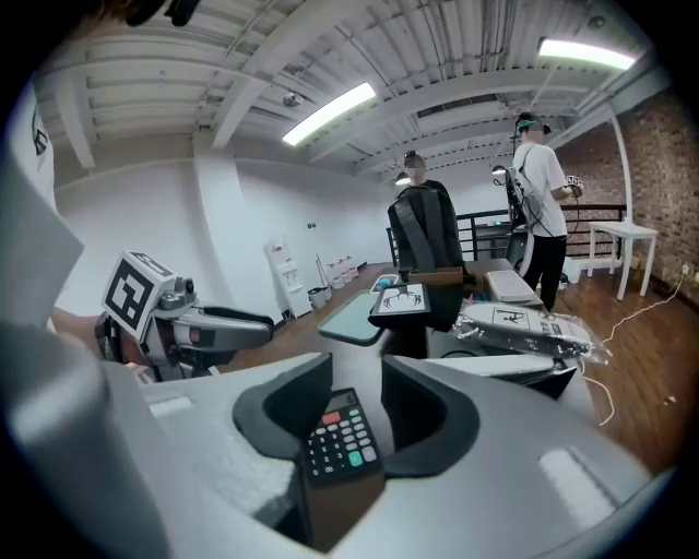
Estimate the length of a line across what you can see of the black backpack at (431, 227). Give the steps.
Actual size: about 28.6 cm
Edges: (393, 234), (457, 223)
Apparent size = sqrt((457 - 393)^2 + (234 - 223)^2) = 65 px
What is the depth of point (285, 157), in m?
2.44
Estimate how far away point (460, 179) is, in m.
4.35
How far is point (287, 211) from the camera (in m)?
2.63
